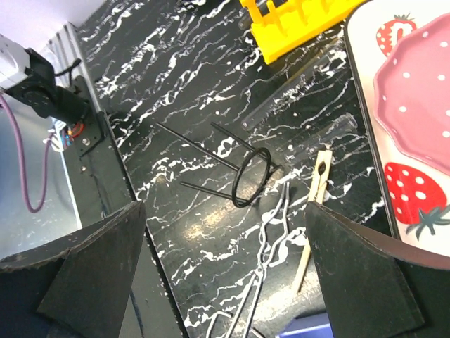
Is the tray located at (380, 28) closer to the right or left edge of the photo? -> right
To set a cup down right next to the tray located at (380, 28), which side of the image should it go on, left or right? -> right
